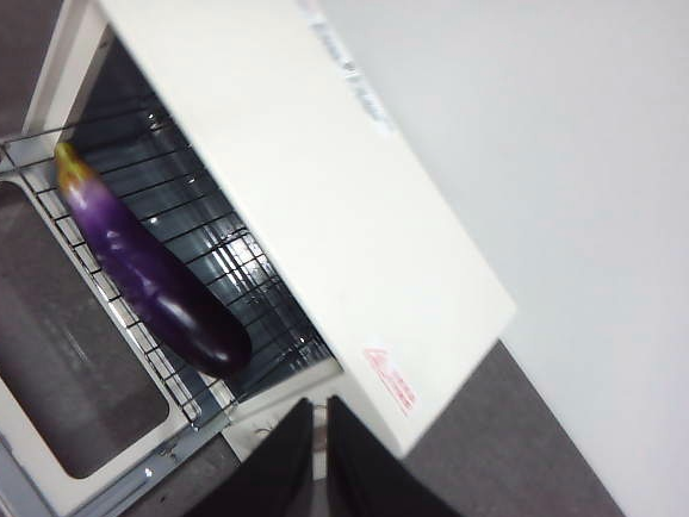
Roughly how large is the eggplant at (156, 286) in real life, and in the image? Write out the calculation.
Actual size ≈ 18.5 cm
Edges: (58, 183), (237, 371)
Apparent size = √((237 - 58)² + (371 - 183)²) = 260 px
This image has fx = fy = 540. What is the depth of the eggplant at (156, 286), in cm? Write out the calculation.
Distance = focal length × actual size / apparent size = 540 × 18.5 / 260 = 38.4 cm
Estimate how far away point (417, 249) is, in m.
0.410
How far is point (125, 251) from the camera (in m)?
0.372
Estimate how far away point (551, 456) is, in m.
0.752
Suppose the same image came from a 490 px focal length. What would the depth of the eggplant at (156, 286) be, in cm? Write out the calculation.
Distance = focal length × actual size / apparent size = 490 × 18.5 / 260 = 34.9 cm
